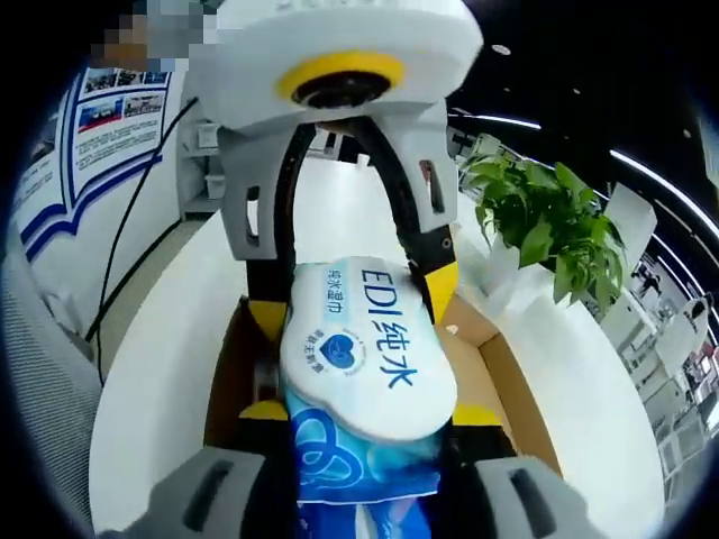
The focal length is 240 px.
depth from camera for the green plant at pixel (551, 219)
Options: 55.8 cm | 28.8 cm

28.8 cm

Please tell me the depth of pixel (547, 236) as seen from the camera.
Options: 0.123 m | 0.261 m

0.261 m

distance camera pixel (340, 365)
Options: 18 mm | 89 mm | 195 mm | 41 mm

89 mm

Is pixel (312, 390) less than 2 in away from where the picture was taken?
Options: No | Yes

No

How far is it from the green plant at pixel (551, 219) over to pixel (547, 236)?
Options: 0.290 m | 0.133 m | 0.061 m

0.061 m

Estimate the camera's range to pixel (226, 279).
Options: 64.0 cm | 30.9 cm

30.9 cm

